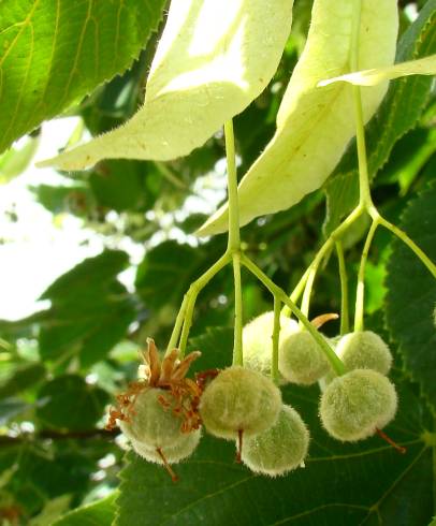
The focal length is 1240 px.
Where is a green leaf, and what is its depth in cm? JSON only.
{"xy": [86, 310], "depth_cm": 34.4}
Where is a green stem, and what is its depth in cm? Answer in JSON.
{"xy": [235, 240], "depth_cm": 14.2}
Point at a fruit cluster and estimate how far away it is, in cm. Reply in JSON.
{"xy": [257, 398], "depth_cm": 12.7}
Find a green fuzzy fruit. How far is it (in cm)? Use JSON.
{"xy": [240, 403], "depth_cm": 12.7}
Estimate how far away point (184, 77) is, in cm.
13.1
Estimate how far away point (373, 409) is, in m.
0.133
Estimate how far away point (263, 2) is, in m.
0.139
